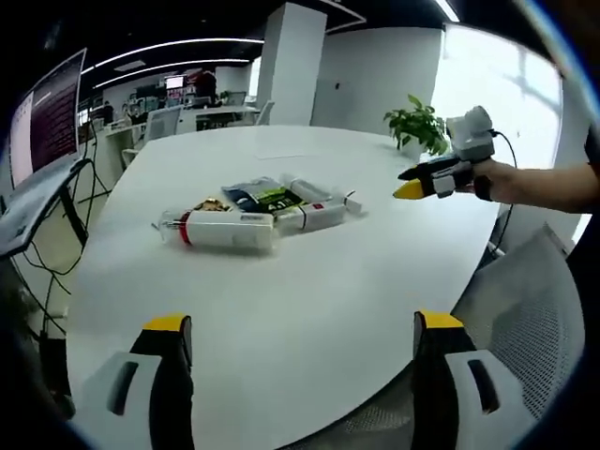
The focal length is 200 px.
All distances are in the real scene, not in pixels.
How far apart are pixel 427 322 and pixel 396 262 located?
8.47 inches

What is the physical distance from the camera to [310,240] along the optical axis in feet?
0.971

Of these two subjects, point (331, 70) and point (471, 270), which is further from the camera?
point (331, 70)

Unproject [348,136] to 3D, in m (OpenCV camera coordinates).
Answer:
(0.273, -0.541, 1.109)

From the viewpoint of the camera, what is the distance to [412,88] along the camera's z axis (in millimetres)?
1919

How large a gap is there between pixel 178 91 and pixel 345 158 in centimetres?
519.1

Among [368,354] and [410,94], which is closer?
[368,354]

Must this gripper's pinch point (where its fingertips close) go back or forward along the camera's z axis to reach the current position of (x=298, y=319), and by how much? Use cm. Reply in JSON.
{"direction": "forward", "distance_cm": 6.8}

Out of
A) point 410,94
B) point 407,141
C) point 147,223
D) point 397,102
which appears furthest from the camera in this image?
point 397,102

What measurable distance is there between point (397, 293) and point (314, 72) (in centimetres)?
334.4

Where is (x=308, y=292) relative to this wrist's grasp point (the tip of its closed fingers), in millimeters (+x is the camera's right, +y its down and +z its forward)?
(9, 28, 98)

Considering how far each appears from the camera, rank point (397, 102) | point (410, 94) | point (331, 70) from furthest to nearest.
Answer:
point (331, 70), point (397, 102), point (410, 94)

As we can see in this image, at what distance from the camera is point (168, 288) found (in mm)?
189

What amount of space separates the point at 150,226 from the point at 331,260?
0.304 metres

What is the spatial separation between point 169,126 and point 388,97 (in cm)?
280.2

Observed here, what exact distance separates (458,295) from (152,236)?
497 mm

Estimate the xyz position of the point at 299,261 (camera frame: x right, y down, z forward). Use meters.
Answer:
(-0.005, 0.048, 0.260)

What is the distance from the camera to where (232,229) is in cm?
24.2

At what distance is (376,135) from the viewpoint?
4.772 feet

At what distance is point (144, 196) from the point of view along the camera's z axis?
1.100 feet

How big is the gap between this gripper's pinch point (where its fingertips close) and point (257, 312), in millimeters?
92

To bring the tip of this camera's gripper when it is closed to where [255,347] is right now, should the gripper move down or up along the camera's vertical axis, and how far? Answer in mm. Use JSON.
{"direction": "down", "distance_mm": 66}

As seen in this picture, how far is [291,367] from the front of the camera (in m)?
0.148

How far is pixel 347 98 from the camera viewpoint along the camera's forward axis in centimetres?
286.7

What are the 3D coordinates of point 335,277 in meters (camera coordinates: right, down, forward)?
(0.040, 0.067, 0.244)

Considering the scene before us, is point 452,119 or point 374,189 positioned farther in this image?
point 374,189

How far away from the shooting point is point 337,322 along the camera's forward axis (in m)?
0.193
